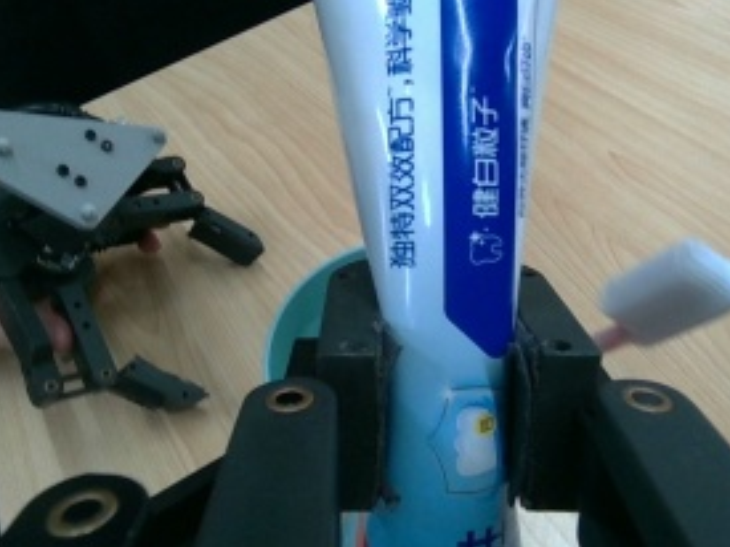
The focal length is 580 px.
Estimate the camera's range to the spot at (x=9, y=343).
~27.6 cm
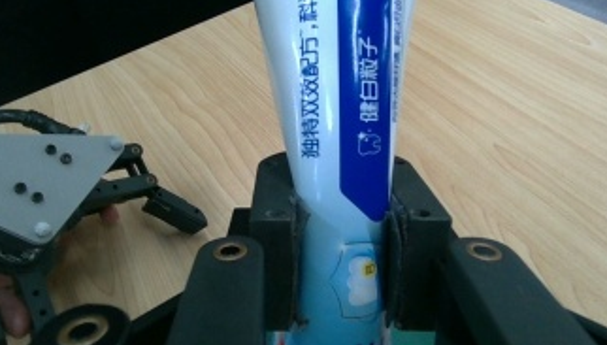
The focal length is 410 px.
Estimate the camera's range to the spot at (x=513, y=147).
~30.8 cm
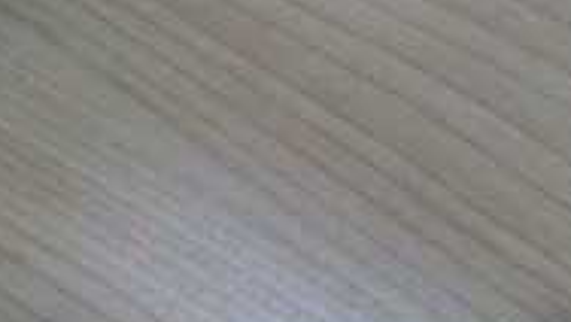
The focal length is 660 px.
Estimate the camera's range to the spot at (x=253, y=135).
~11.8 cm
